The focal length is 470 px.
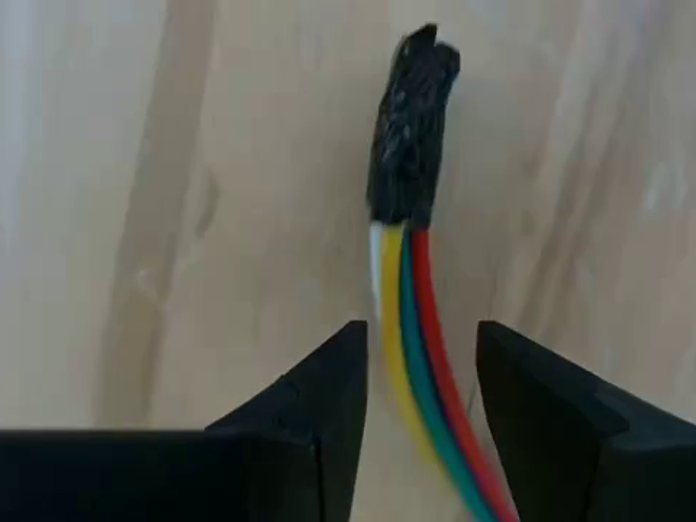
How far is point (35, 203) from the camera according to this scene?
0.415 feet

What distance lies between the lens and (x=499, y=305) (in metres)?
0.127

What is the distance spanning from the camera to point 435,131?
103 millimetres

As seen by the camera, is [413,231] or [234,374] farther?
[234,374]

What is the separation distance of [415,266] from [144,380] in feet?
0.269

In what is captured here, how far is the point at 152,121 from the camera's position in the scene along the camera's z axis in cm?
12.3

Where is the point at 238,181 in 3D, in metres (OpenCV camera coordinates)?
(-0.028, -0.021, 0.124)

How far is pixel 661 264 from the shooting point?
4.89 inches

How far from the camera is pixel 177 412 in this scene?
13.3 cm

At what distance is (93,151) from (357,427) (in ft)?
0.318

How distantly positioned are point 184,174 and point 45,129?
0.037 m

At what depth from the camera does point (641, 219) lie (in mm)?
123

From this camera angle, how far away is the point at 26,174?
0.412 ft

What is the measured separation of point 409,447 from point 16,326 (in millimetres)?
113

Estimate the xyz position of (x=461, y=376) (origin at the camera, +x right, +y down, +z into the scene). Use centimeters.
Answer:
(3.2, 3.2, 13.0)

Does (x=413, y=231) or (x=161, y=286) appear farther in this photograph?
(x=161, y=286)
